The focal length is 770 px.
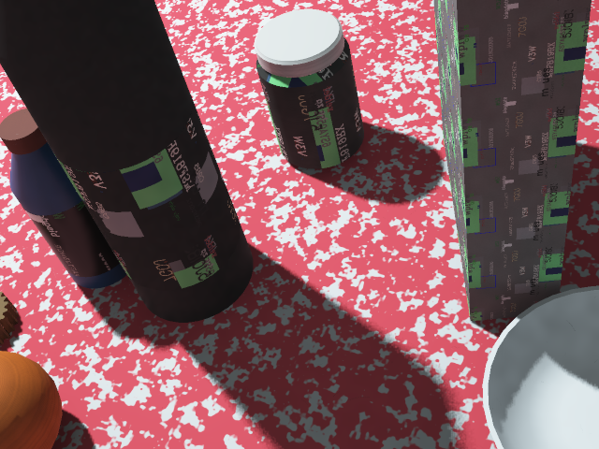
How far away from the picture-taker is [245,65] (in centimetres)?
73.4

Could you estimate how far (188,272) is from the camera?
50.9cm

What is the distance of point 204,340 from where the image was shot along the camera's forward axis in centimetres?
53.7

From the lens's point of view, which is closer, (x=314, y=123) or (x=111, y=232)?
(x=111, y=232)

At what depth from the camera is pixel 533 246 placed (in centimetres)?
44.5

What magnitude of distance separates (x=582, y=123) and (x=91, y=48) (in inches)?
15.56

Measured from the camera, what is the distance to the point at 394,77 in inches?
26.84

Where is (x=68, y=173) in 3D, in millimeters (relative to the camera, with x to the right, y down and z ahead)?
(-135, -30, 453)

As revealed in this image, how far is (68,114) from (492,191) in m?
0.227

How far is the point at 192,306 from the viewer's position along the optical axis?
1.757 ft

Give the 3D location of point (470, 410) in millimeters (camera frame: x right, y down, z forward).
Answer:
(104, 113, 466)

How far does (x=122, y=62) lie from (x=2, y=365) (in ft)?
0.675

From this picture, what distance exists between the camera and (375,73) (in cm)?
69.0

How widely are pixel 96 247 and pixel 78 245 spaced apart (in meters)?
0.014

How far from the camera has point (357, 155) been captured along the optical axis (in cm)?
62.6

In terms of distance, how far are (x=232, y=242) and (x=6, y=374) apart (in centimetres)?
16.4

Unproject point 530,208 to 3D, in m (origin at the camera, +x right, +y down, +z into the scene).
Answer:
(0.127, -0.009, 0.420)

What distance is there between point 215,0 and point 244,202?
30.2 centimetres

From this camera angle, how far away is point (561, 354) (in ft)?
1.539
